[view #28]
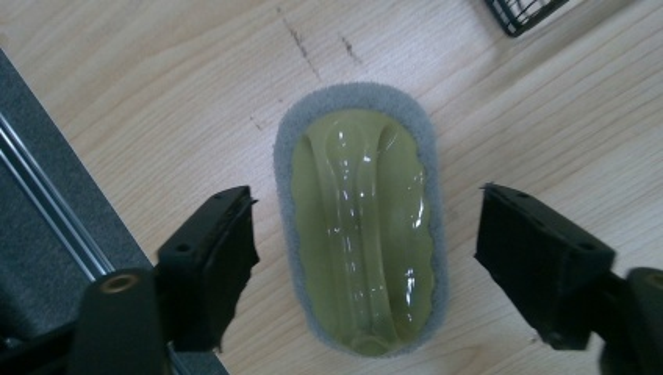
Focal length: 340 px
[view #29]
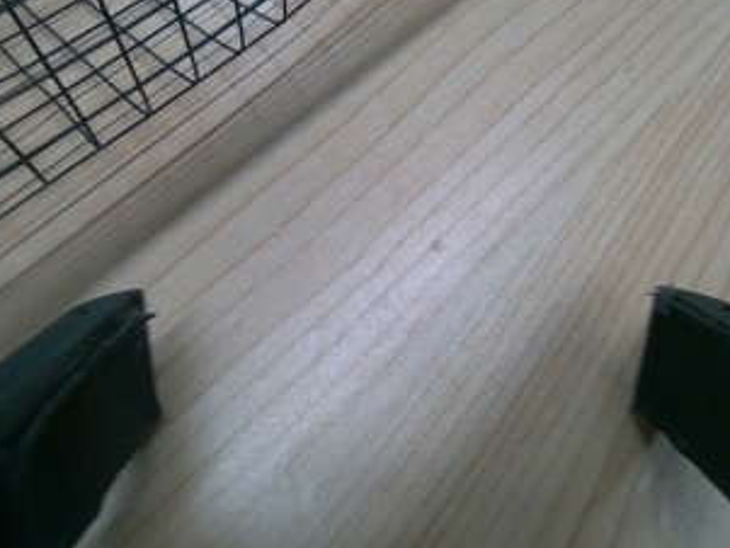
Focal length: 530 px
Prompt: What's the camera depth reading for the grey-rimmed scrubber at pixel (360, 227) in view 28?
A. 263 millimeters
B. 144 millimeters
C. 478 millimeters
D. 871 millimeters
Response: B

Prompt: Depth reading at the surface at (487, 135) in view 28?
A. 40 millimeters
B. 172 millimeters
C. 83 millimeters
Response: B

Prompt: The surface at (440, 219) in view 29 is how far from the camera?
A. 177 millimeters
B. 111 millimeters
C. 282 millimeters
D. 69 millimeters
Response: B

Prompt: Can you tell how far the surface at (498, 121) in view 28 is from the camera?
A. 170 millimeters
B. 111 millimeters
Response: A

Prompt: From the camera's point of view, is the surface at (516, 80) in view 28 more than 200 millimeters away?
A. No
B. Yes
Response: A

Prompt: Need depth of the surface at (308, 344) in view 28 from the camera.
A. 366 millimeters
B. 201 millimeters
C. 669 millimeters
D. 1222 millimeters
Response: B

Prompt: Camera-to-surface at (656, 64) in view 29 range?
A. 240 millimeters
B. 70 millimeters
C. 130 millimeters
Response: C

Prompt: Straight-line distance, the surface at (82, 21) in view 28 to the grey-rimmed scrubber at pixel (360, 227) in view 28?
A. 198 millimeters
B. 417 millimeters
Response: A

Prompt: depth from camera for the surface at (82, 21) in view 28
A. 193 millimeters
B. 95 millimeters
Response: A

